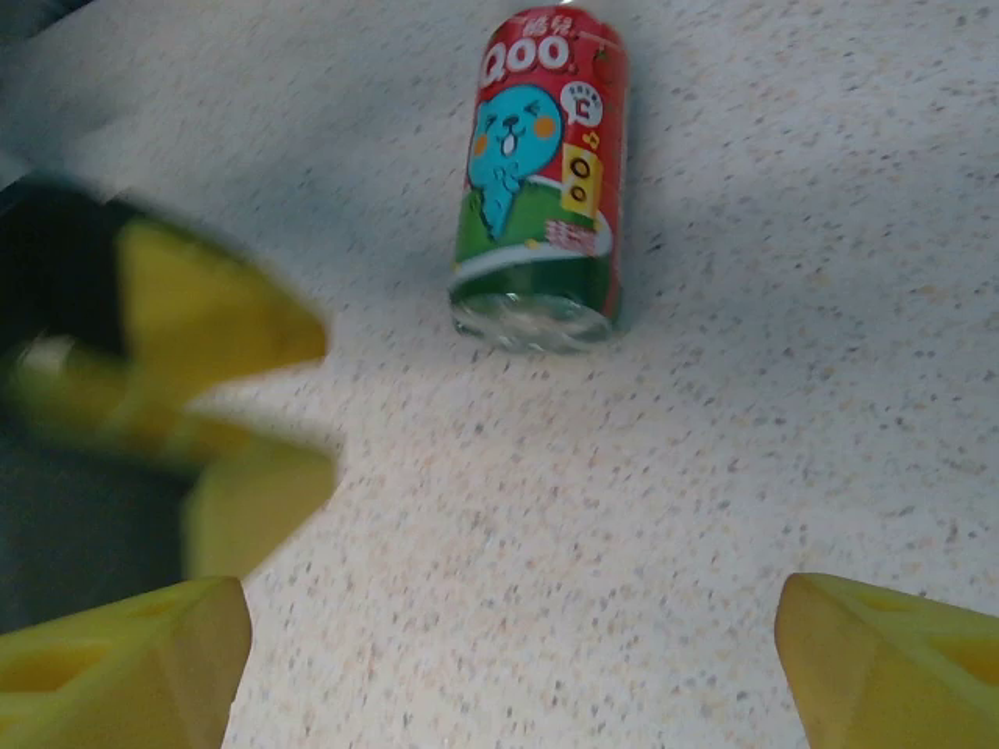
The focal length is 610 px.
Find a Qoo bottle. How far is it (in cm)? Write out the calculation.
Pixel: (539, 172)
Edges: (466, 173), (624, 182)
Span in pixels = √((624 - 466)² + (182 - 173)²) = 158 px
Physical span ≈ 5.6 cm
Distance = focal length · physical span / span in pixels = 610 · 5.6 / 158 = 21.6 cm
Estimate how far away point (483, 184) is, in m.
0.209
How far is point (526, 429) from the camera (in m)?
0.244
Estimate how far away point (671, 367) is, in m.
0.227
